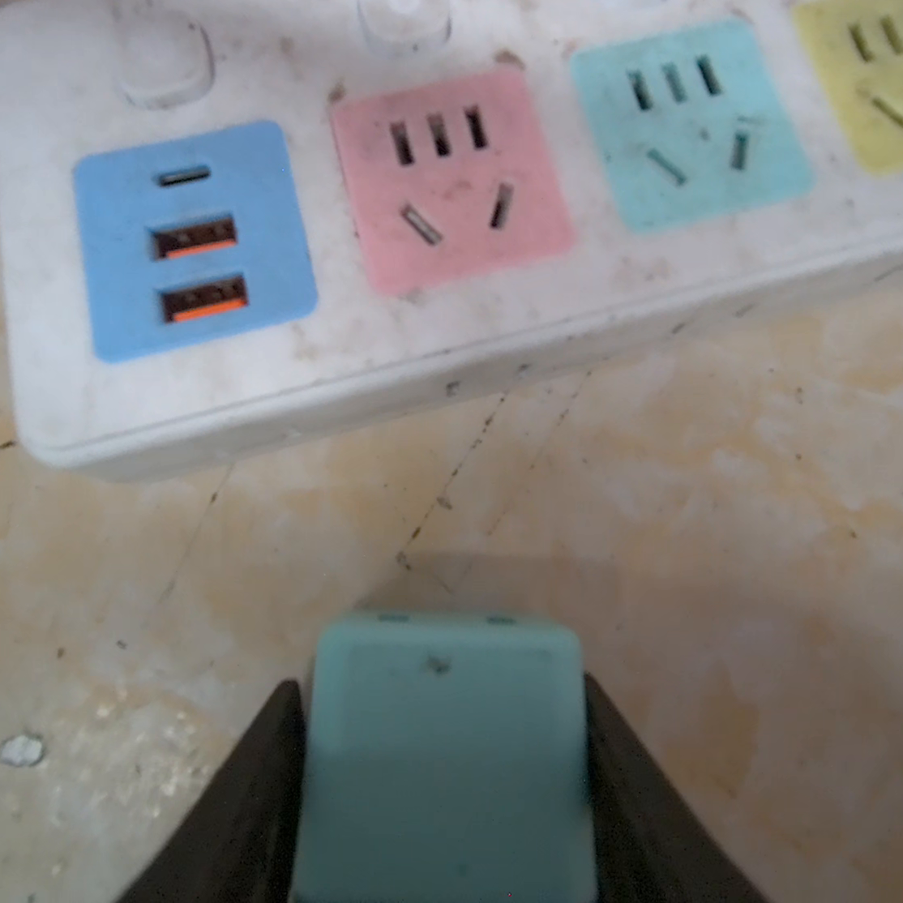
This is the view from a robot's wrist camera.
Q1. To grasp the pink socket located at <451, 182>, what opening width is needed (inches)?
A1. The breadth of the pink socket located at <451, 182> is about 1.3 inches.

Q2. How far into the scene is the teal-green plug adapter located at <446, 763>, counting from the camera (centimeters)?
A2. Relative to the camera, the teal-green plug adapter located at <446, 763> sits at a depth of 7.4 centimeters.

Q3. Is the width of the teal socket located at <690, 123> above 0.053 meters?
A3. No

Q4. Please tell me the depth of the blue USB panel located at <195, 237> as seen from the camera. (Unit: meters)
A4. The range from the camera to the blue USB panel located at <195, 237> is 0.091 meters.

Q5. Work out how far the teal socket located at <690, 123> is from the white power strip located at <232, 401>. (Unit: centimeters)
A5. A string stretched from the teal socket located at <690, 123> to the white power strip located at <232, 401> would measure 8.6 centimeters.

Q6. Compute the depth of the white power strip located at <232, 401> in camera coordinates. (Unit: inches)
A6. In camera coordinates, the white power strip located at <232, 401> has a depth of 3.2 inches.

